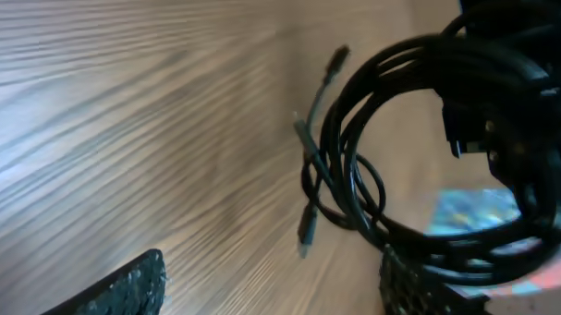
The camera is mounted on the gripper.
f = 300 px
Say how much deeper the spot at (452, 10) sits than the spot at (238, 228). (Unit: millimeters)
514
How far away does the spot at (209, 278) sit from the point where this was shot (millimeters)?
245
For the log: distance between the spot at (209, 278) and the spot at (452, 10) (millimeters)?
888
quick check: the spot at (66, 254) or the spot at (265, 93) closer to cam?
spot at (66, 254)
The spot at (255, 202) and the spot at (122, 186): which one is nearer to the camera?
spot at (122, 186)
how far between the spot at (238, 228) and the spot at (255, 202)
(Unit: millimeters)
32
